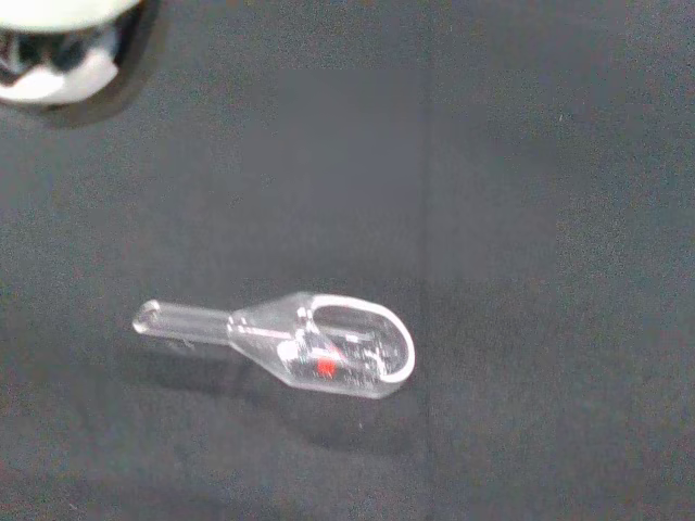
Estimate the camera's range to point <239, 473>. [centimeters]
23.4 centimeters
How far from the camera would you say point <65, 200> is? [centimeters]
30.1 centimeters
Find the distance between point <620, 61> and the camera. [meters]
0.508 meters
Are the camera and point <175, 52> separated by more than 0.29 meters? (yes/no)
Yes
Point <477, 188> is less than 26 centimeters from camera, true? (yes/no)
No
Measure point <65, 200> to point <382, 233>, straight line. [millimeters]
148 millimeters
